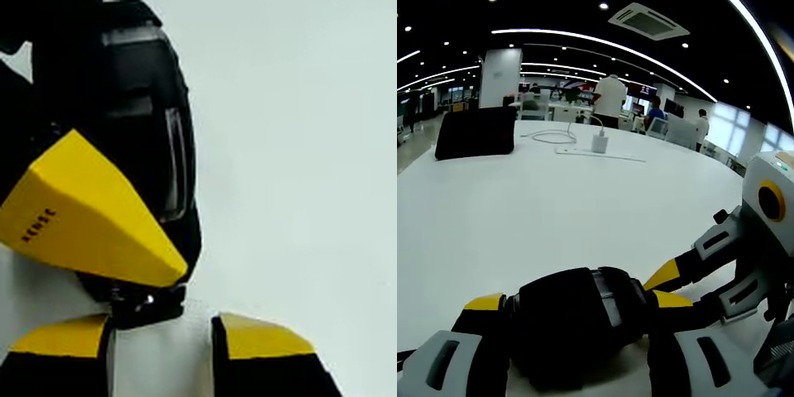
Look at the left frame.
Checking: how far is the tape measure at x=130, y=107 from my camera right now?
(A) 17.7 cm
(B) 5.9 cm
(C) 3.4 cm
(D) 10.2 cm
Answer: (D)
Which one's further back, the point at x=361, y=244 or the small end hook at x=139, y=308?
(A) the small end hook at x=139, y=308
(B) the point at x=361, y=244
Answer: (B)
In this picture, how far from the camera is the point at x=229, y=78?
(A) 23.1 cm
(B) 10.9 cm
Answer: (A)
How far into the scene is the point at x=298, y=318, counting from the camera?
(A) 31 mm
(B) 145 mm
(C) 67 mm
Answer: (B)
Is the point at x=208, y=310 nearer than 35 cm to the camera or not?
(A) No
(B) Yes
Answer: (B)
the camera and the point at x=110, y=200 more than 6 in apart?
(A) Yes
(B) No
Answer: (B)
